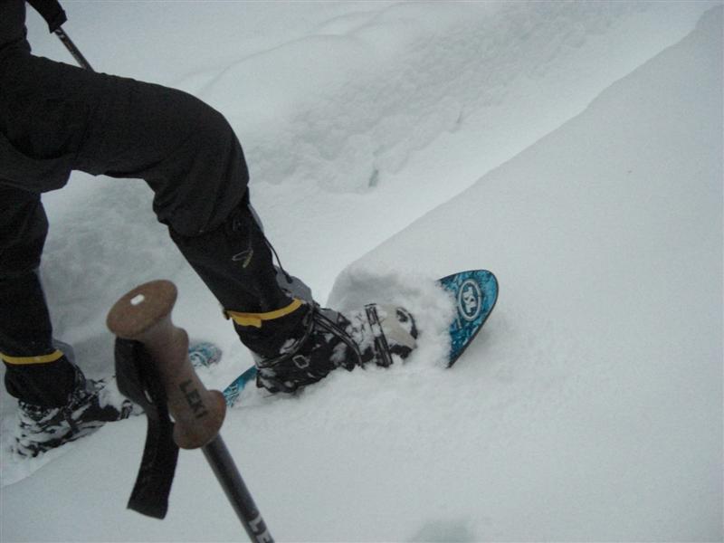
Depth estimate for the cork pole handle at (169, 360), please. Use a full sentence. The range from the camera to the cork pole handle at (169, 360) is 44.8 centimeters.
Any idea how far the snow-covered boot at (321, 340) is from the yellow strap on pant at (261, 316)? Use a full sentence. The 3D distance between the snow-covered boot at (321, 340) and the yellow strap on pant at (261, 316) comes to 10.9 centimeters.
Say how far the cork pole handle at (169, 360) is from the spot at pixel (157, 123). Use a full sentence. Measured in 3D, the distance from the cork pole handle at (169, 360) to the spot at pixel (157, 123) is 37.3 centimeters.
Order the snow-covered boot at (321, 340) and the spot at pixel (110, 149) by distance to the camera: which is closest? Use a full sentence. Looking at the snow-covered boot at (321, 340) and the spot at pixel (110, 149), the camera sits closer to the spot at pixel (110, 149).
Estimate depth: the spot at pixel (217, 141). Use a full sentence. The distance between the camera and the spot at pixel (217, 141) comes out to 72.7 centimeters.
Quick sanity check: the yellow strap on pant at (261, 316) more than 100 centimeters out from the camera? No
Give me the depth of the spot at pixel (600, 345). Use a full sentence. Measured from the camera, the spot at pixel (600, 345) is 79.4 centimeters away.
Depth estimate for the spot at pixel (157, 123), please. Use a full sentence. In this image, the depth of the spot at pixel (157, 123) is roughly 69.5 centimeters.
